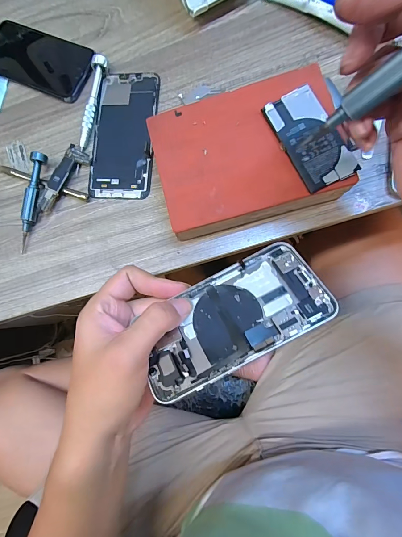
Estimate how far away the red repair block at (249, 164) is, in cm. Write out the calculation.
Opposite edges: (155, 163), (334, 108)
True size parallel to the image plane ≈ 17.5 cm
Size in the image = √((334 − 155)² + (163 − 108)²) = 187 px
Focal length ≈ 300 px
Distance from the camera = focal length × true size / size in the image = 300 × 17.5 / 187 = 28.1 cm
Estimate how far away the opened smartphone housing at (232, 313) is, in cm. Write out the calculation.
Opposite edges: (148, 382), (325, 285)
True size parallel to the image plane ≈ 15.5 cm
Size in the image = √((325 − 148)² + (382 − 285)²) = 202 px
Distance from the camera = focal length × true size / size in the image = 300 × 15.5 / 202 = 23.0 cm
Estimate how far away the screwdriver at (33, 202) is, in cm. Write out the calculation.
Opposite edges: (39, 152), (22, 253)
True size parallel to the image plane ≈ 10.9 cm
Size in the image = √((39 − 22)² + (253 − 152)²) = 102 px
Distance from the camera = focal length × true size / size in the image = 300 × 10.9 / 102 = 32.1 cm
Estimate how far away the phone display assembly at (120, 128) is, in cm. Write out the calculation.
Opposite edges: (130, 73), (118, 198)
True size parallel to the image plane ≈ 13.7 cm
Size in the image = √((130 − 118)² + (198 − 73)²) = 126 px
Distance from the camera = focal length × true size / size in the image = 300 × 13.7 / 126 = 32.6 cm
